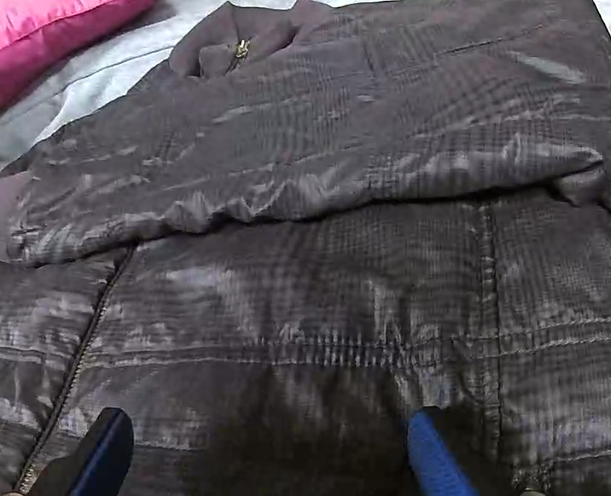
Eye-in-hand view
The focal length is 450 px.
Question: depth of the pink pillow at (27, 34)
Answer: It's about 39.7 cm away.

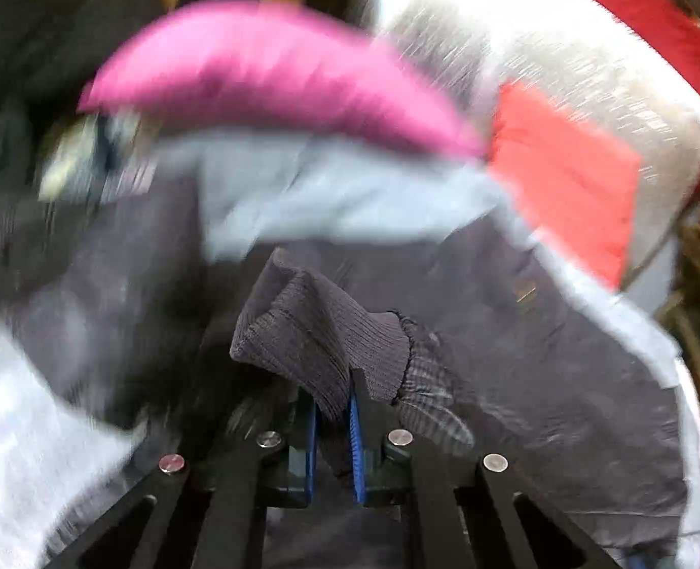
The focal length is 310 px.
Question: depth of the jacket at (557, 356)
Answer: It's about 23.9 cm away.

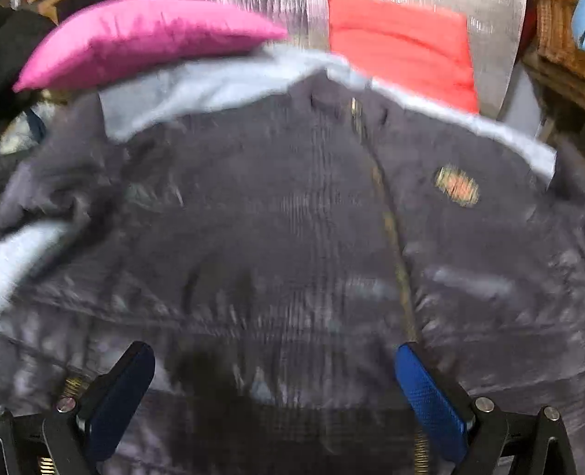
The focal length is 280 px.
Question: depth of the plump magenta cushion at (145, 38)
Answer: It's about 26.9 cm away.

